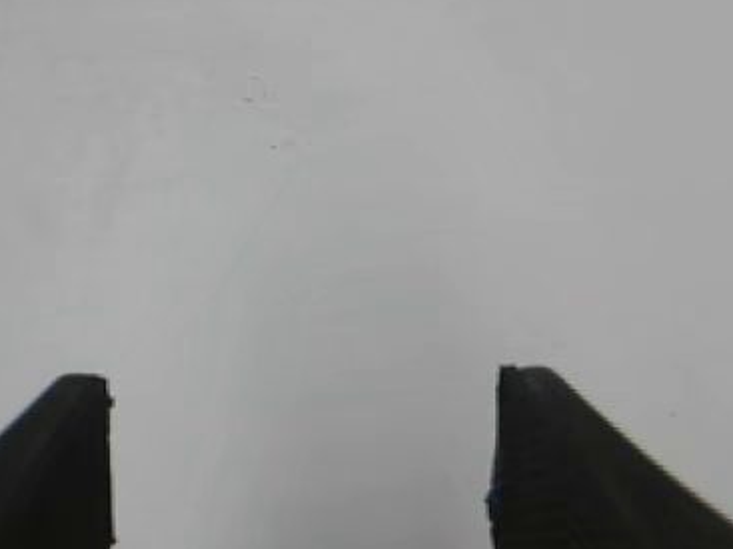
Question: Which one is less deep in the scene, the point at (548, 382) or the point at (722, 2)?
[1] the point at (548, 382)
[2] the point at (722, 2)
Answer: 1

Question: Distance from the point at (686, 398) to the point at (308, 232)?
[1] 316 mm
[2] 592 mm
[3] 169 mm
[4] 1108 mm
Answer: 3

Question: The point at (232, 84) vs the point at (686, 398), which is nearer the lens?
[1] the point at (686, 398)
[2] the point at (232, 84)
Answer: 1

Question: Depth reading at the point at (308, 232)?
[1] 430 mm
[2] 645 mm
Answer: 1

Question: I'd like the distance from the camera to the point at (722, 342).
[1] 808 mm
[2] 417 mm
Answer: 2

